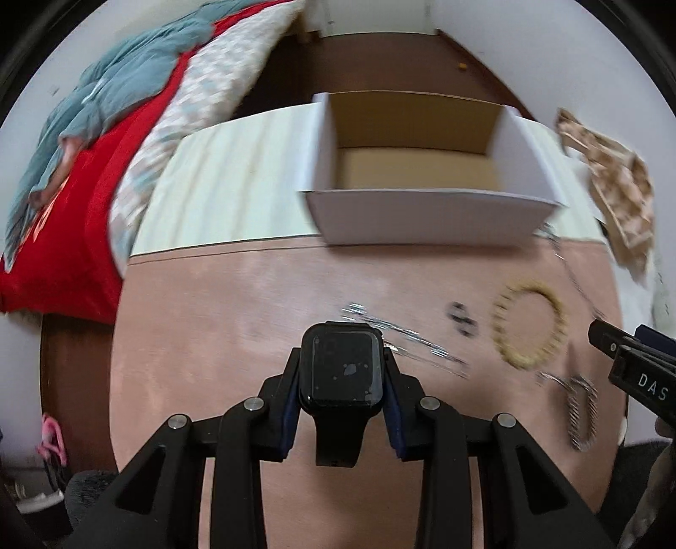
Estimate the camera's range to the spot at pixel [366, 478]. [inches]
It's about 5.8 in away.

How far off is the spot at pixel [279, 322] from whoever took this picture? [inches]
Around 7.6 in.

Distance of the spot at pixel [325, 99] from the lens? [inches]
Looks like 7.0 in.

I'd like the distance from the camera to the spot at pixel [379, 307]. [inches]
About 7.4 in from the camera.

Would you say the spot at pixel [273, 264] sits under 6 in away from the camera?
no

